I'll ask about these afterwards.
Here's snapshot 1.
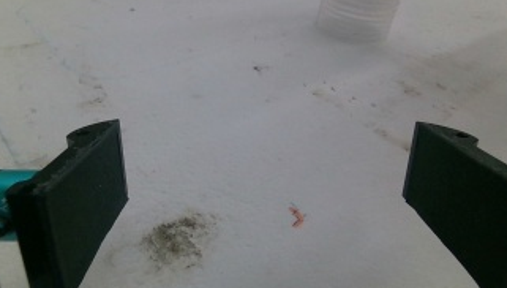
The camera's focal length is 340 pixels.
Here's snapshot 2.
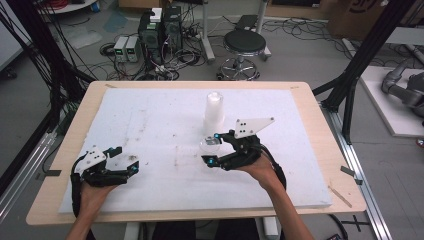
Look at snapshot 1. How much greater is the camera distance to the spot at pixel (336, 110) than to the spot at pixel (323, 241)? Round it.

The spot at pixel (336, 110) sits 8 centimetres further back.

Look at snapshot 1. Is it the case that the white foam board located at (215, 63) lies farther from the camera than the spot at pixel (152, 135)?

yes

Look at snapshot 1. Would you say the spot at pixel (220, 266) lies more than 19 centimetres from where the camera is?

no

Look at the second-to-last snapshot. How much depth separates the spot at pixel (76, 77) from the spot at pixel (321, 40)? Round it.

Just about 10 centimetres.

